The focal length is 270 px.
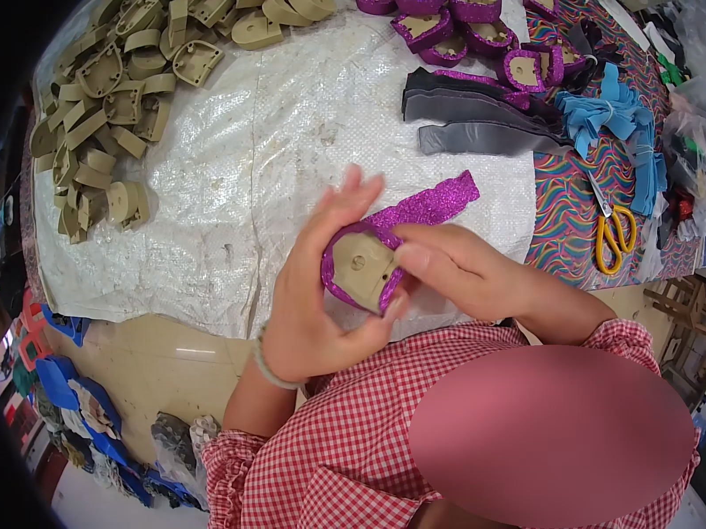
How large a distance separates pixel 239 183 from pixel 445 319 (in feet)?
0.874

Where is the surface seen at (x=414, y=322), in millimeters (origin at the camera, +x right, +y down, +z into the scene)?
(62, 60, 270)

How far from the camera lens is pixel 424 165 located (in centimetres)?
25.6

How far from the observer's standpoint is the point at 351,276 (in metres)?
0.164

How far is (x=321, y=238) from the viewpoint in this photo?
14.8 centimetres

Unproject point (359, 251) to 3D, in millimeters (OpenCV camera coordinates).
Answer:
(4, -7, 160)

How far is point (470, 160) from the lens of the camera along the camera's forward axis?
0.251 m

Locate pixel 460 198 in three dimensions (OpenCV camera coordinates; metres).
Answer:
(0.109, -0.070, 0.258)

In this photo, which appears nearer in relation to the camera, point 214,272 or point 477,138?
point 477,138

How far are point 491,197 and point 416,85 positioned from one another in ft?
0.464

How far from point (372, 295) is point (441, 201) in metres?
0.144

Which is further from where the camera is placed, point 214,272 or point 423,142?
point 214,272

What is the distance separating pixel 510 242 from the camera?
25.3 centimetres

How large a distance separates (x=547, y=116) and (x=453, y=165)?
0.130m

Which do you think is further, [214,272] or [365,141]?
[214,272]

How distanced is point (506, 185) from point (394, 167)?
125mm

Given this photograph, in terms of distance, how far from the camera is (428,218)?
26.5cm

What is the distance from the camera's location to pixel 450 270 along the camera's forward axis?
160 millimetres

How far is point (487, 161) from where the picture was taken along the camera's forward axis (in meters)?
0.250

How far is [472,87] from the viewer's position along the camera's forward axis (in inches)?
8.13

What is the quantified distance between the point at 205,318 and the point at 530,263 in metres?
0.403
